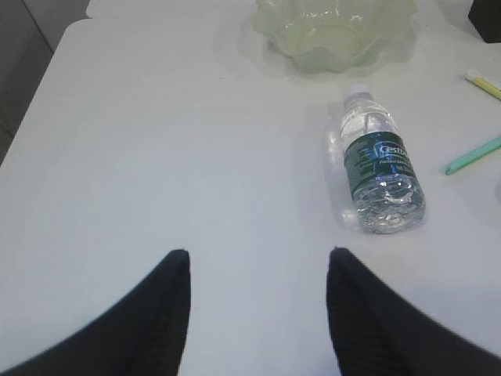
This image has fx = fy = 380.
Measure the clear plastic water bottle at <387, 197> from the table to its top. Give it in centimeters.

5.8 centimeters.

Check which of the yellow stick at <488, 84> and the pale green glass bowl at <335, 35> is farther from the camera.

The pale green glass bowl.

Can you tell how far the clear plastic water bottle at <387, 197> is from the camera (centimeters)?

33.7 centimeters.

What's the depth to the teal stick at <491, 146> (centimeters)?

41.5 centimeters.

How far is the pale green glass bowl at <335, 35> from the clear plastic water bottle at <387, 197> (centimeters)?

33.3 centimeters.

